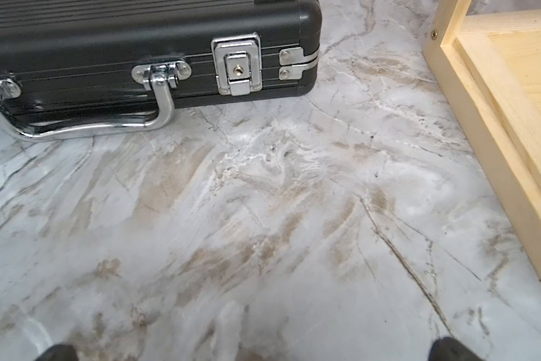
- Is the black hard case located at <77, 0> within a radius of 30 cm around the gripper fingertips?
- Yes.
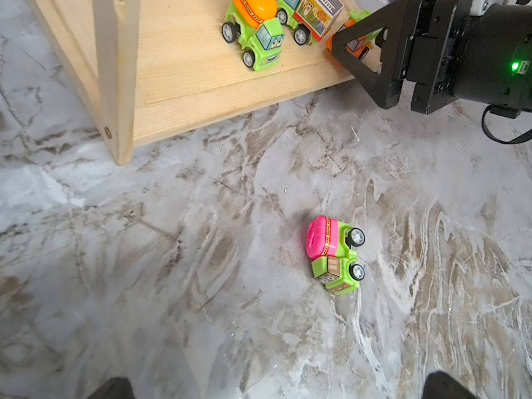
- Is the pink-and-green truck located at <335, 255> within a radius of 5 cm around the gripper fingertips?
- No.
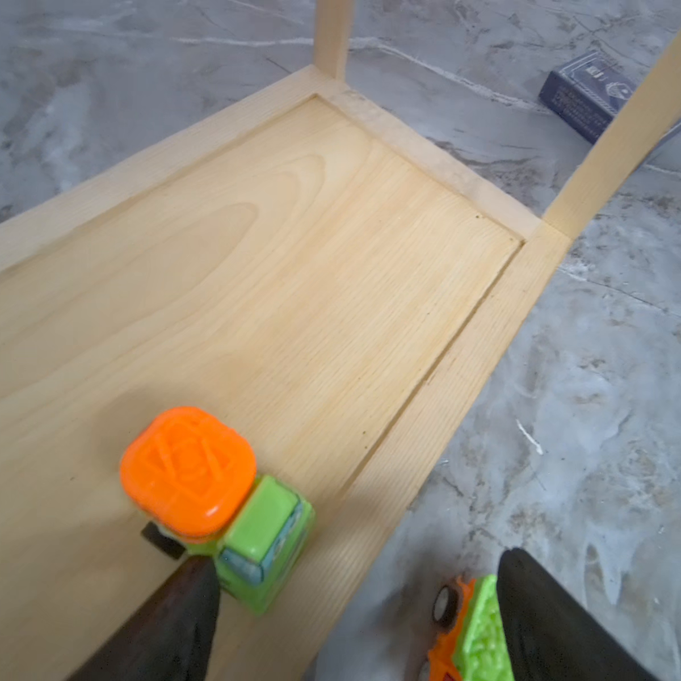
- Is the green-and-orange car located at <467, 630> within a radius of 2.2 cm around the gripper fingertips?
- No.
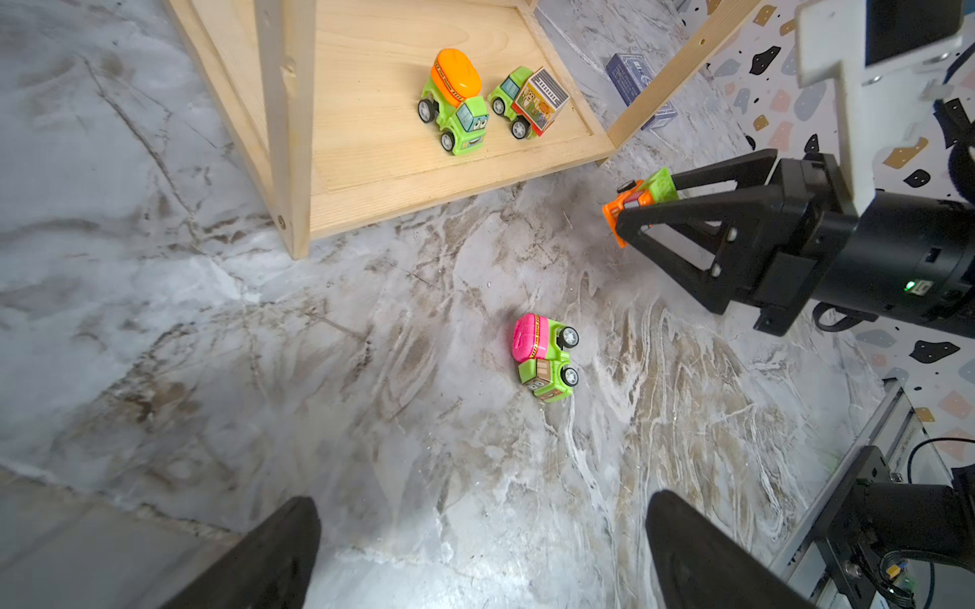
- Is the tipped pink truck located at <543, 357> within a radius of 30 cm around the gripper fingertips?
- Yes.
